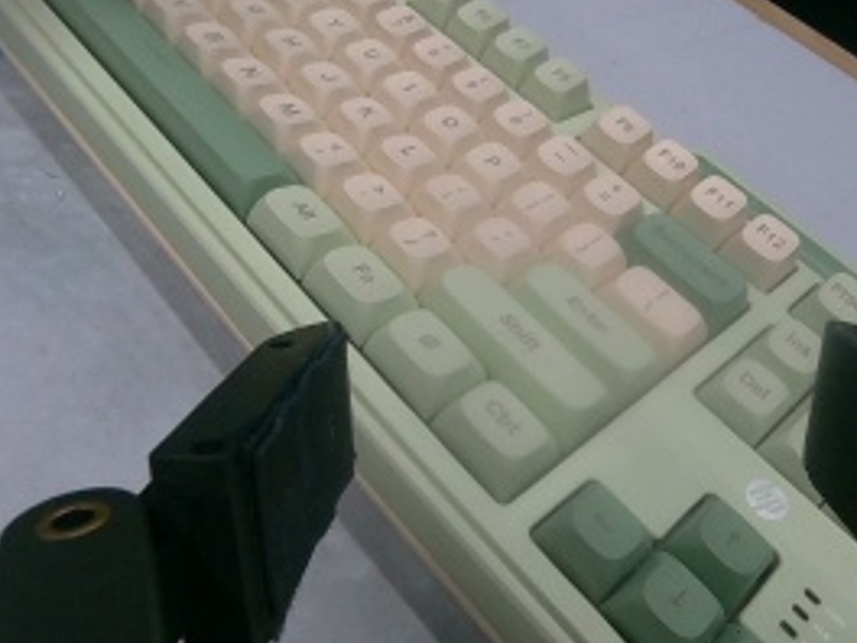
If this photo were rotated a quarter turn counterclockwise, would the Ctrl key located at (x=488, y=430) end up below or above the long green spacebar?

above

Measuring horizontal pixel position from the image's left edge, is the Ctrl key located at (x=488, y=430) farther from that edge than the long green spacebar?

yes

